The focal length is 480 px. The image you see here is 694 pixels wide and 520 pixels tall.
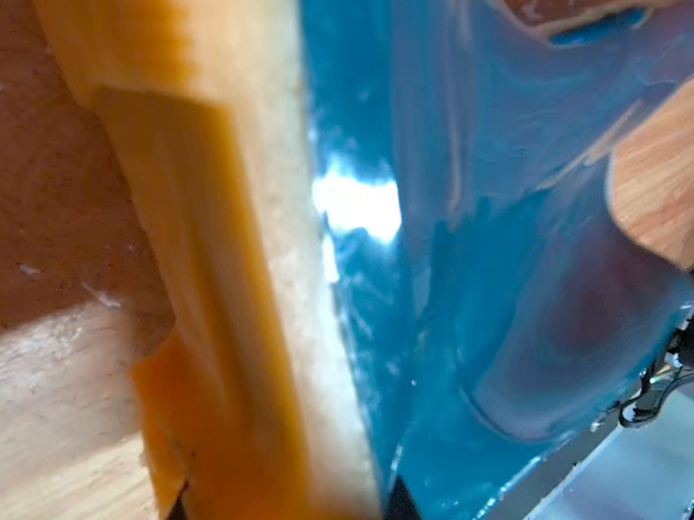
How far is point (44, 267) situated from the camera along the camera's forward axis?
0.365 ft

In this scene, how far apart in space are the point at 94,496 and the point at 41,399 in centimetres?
3.8

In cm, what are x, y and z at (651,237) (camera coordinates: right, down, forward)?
(20.8, -1.7, 36.3)

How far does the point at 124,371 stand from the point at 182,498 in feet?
0.218

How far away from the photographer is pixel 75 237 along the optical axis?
0.373 ft

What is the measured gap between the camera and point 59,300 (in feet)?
0.382

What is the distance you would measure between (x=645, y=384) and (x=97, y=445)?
0.437 m

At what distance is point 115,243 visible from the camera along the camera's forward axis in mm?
121

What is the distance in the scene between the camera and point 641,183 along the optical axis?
32.4cm

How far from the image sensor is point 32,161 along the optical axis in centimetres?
10.2

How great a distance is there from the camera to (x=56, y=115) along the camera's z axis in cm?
10.2

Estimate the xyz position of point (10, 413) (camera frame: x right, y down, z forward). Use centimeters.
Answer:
(-8.7, 3.7, 11.7)

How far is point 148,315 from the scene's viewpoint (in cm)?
13.4

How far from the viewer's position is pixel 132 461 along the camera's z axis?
14.6 cm

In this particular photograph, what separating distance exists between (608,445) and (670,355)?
8.9 centimetres

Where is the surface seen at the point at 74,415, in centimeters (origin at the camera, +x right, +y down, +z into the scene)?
(-7.6, 4.1, 12.9)
